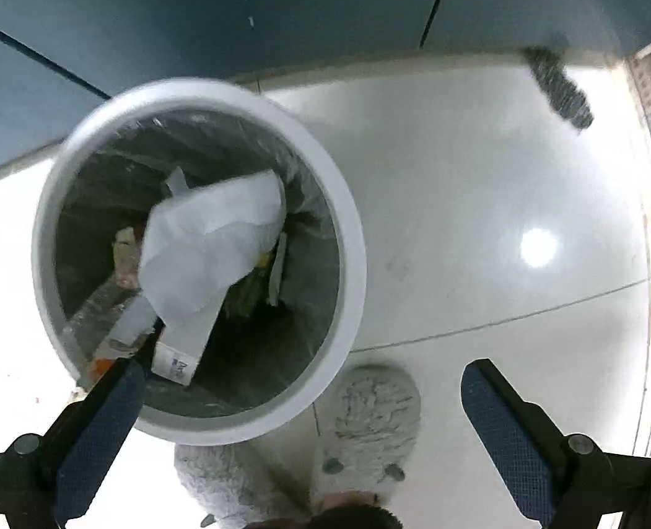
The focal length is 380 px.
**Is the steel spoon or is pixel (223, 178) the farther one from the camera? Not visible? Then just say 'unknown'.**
unknown

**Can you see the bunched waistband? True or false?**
False

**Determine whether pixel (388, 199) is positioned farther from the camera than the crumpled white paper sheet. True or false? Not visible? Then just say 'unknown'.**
True

